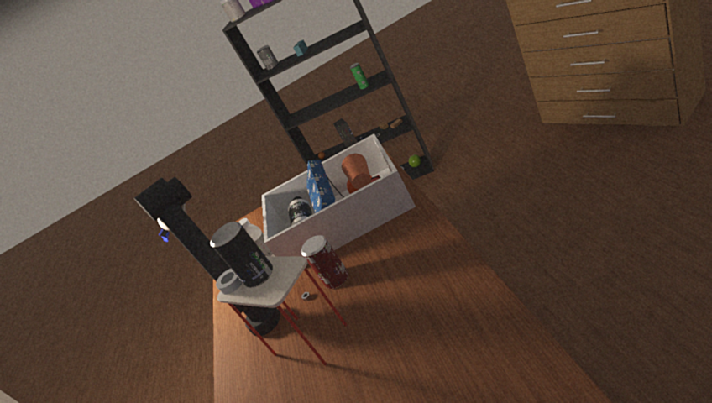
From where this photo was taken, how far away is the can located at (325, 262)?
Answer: 1.12 meters
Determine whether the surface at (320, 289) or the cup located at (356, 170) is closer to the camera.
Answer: the surface at (320, 289)
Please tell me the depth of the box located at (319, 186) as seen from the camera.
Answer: 1.28 meters
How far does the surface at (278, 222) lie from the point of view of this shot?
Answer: 1.44 meters
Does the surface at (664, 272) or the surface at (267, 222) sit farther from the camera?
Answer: the surface at (664, 272)
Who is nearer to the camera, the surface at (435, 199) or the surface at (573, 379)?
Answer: the surface at (573, 379)
